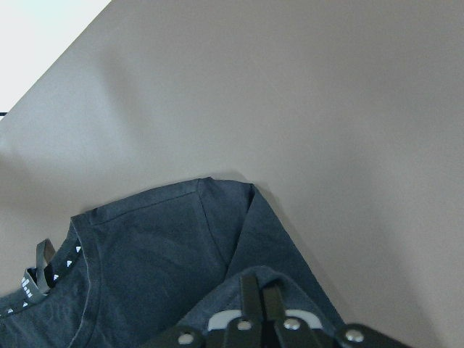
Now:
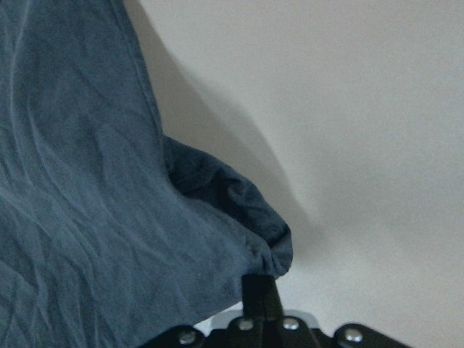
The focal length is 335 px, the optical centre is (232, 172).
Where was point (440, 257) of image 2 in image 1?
out of view
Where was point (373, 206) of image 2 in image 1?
out of view
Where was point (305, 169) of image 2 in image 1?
out of view
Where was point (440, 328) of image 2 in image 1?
out of view
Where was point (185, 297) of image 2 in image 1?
out of view
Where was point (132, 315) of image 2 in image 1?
out of view
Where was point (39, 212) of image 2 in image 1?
out of view
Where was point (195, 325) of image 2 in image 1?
out of view
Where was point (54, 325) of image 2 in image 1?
out of view
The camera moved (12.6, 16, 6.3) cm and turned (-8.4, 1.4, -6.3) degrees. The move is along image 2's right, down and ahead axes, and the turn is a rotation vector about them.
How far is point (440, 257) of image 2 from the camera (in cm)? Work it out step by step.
Same point in image 1: out of view, so can't triangulate
Estimated depth ≈ 16.2 cm
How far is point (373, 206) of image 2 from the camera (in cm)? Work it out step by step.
Same point in image 1: out of view, so can't triangulate
Estimated depth ≈ 17.2 cm
